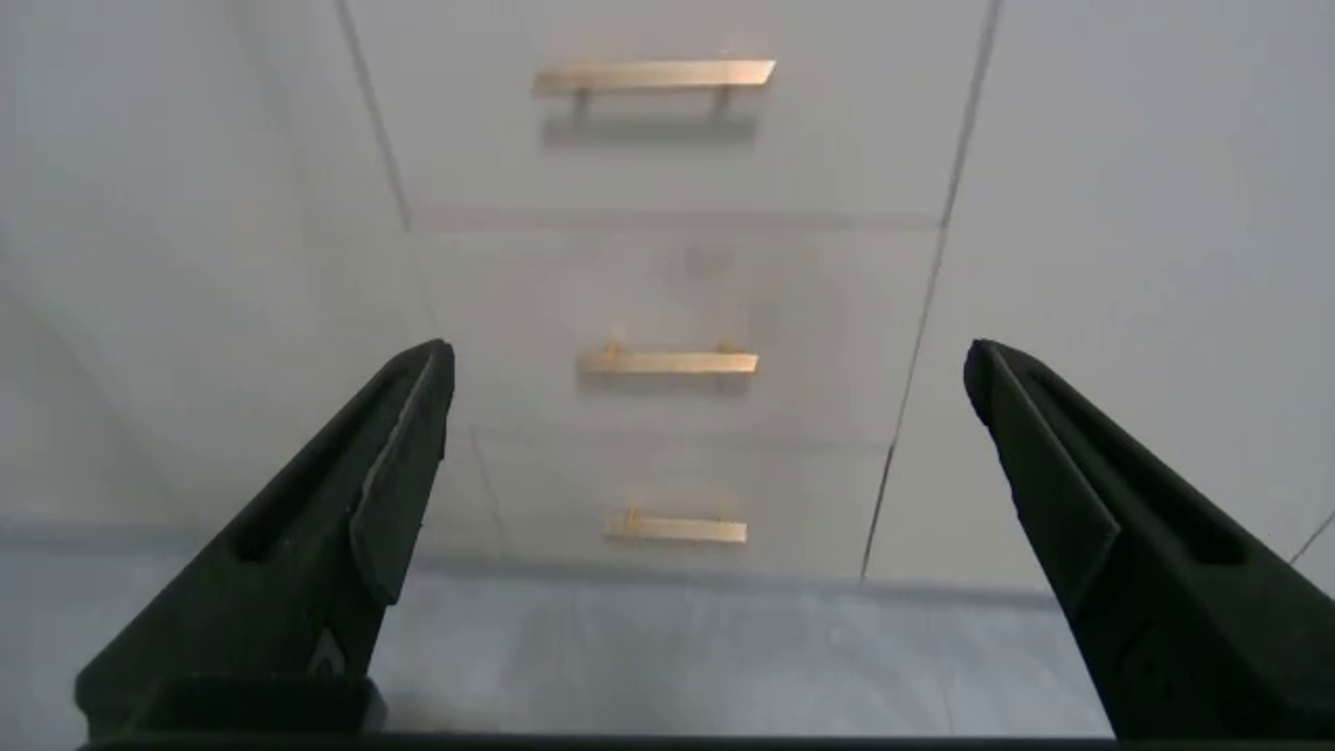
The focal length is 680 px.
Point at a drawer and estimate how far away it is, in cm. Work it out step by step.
Pixel: (831, 142)
Edges: (380, 113), (962, 113)
Size in pixels = 962 - 380 = 582 px
Physical size: about 38.7 cm
Depth = focal length * physical size / size in pixels = 680 * 38.7 / 582 = 45.2 cm
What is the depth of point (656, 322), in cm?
56.6
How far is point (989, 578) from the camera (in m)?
0.77
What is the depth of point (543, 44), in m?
0.43
